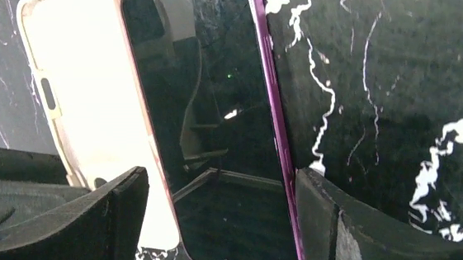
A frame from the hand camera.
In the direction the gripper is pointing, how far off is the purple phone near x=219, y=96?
1.1 inches.
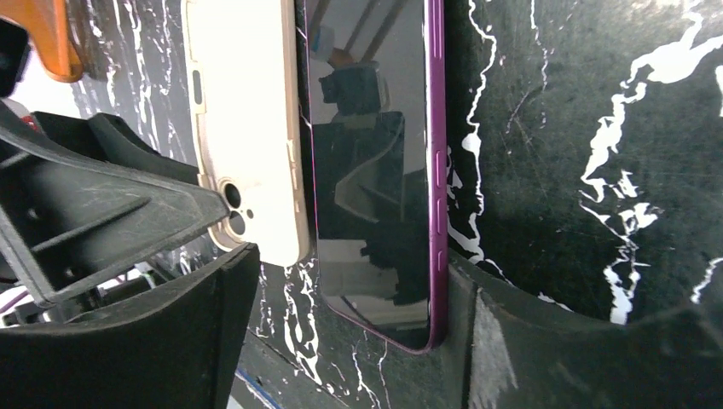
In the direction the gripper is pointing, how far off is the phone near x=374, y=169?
0.6 inches.
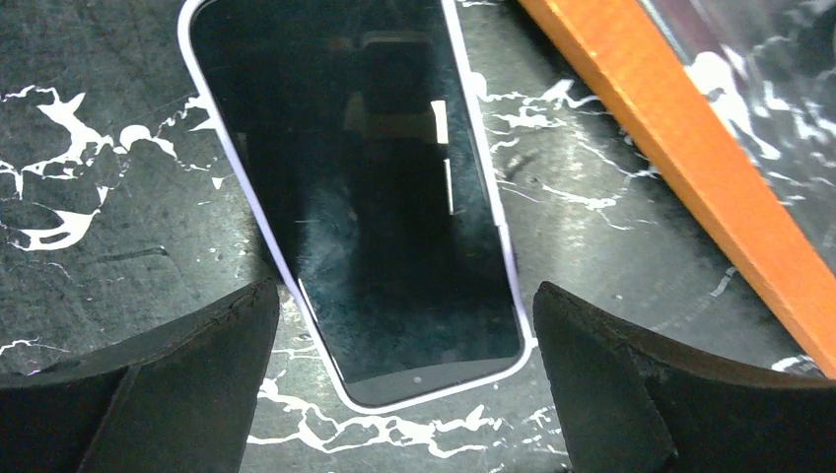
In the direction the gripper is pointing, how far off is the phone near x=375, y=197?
0.6 inches.
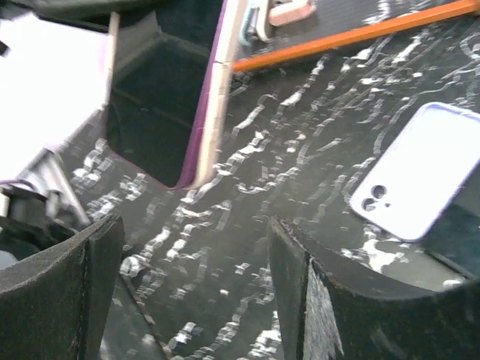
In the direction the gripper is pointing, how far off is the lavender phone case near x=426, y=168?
6.2 inches.
